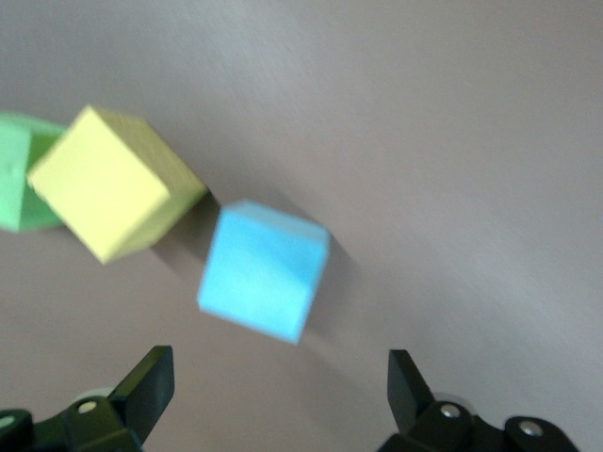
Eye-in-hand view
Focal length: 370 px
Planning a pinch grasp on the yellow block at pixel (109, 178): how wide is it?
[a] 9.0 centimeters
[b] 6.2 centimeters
a
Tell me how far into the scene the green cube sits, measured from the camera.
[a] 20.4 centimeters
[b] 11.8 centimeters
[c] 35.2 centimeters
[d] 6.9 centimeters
a
